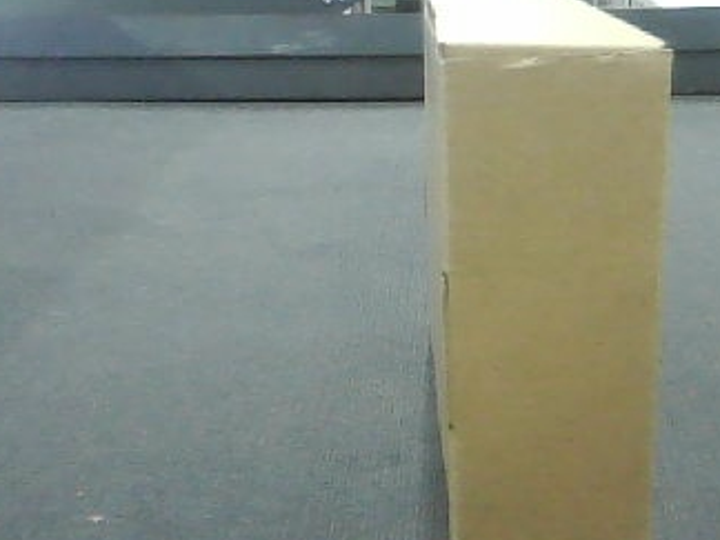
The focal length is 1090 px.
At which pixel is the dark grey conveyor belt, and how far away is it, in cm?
(83, 463), 40.6 cm
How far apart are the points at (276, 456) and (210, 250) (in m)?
0.283
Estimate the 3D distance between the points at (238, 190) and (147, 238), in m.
0.120
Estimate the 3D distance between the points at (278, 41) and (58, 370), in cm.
62.8
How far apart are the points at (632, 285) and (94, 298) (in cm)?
38.6
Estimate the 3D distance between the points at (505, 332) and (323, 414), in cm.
18.1
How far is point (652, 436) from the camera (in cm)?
28.6
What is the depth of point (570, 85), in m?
0.254
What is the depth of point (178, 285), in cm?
61.2
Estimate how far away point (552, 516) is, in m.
0.295
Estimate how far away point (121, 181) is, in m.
0.812
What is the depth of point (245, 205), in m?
0.752
